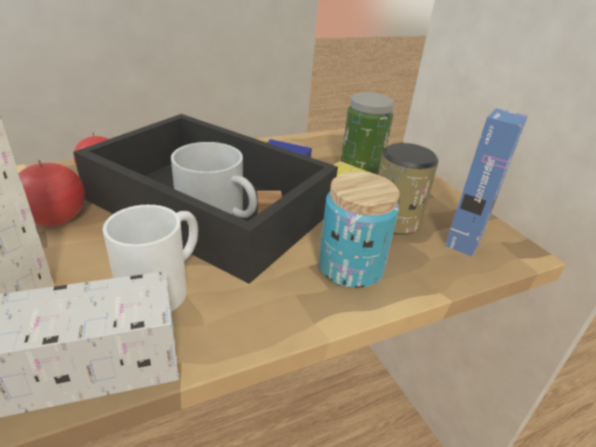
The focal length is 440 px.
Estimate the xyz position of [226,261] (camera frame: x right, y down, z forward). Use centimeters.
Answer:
(-8.3, 4.4, 50.8)

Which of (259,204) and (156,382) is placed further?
(259,204)

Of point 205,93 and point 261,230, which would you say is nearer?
point 261,230

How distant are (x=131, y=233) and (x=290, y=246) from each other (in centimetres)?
19.5

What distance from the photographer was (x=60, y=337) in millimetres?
332

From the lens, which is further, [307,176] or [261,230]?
[307,176]

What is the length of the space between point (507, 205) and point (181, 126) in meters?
0.600

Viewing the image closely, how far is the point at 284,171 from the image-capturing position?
0.646 meters

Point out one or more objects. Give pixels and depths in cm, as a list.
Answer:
- can (410, 181): 55.9 cm
- jar (367, 130): 67.9 cm
- mug (213, 183): 54.4 cm

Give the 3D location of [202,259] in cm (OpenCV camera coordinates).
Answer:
(-11.7, 4.4, 53.3)

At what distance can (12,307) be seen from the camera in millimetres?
353

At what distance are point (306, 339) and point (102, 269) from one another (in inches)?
9.97

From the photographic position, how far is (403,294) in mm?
508

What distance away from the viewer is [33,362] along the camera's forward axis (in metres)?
0.331

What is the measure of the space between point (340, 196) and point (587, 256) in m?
0.476

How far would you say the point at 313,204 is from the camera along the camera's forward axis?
579 millimetres

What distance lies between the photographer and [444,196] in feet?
2.335

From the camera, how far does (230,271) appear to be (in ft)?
1.683
